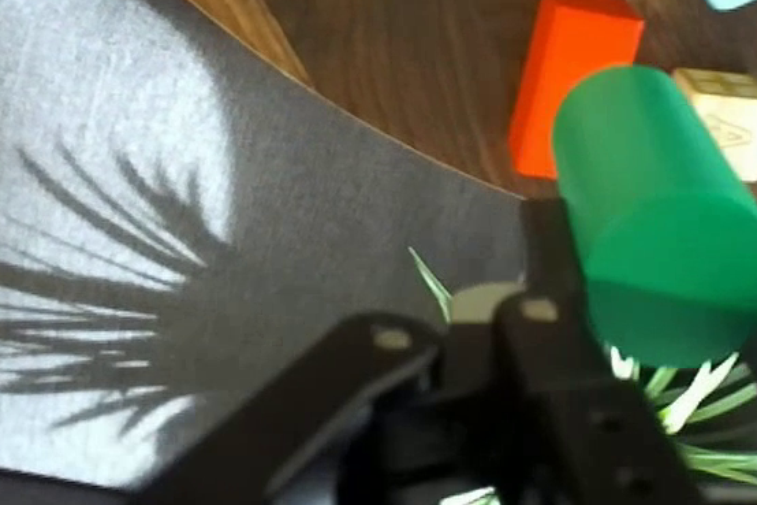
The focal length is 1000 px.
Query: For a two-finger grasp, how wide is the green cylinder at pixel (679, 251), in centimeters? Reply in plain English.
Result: Measured across, the green cylinder at pixel (679, 251) comes to 2.5 cm.
